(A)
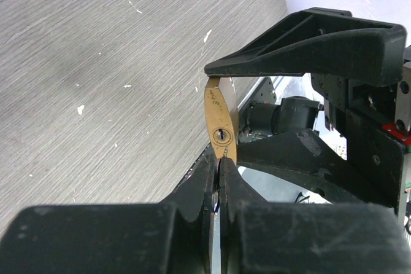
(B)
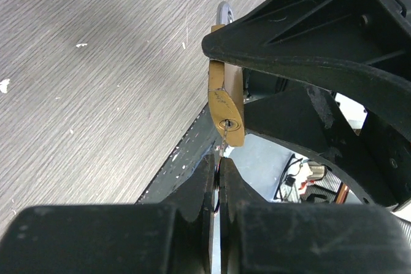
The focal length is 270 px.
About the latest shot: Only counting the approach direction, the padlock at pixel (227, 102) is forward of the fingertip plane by 2 cm.
